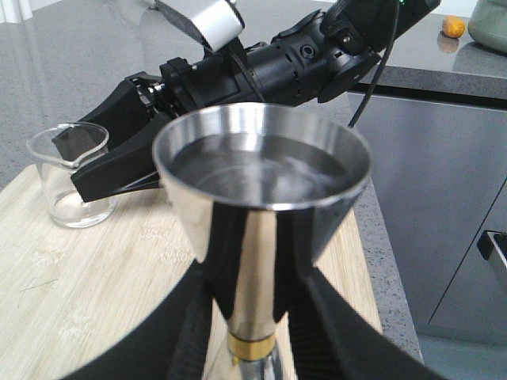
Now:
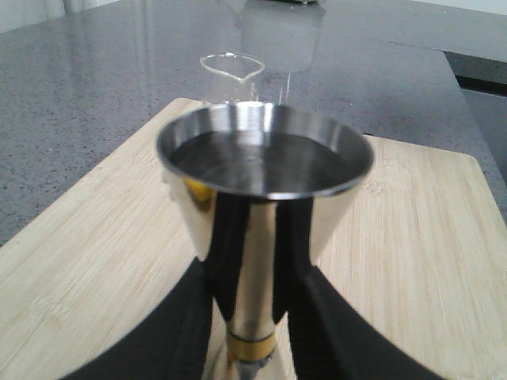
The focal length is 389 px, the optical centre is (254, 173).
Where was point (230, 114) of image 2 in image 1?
moved
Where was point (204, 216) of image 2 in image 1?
moved
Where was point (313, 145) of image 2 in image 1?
moved
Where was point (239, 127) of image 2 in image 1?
moved
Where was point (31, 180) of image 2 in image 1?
out of view
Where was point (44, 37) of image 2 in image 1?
out of view
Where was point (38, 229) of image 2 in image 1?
out of view
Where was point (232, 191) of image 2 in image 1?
moved
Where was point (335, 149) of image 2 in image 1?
moved
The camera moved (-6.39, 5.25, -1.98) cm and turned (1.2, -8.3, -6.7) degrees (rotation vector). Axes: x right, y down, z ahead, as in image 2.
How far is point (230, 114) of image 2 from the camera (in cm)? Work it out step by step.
Match in image 1: it moved, so can't triangulate
Depth ≈ 10.8 cm
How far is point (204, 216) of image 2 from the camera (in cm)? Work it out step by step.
Match in image 1: it moved, so can't triangulate
Depth ≈ 7.5 cm
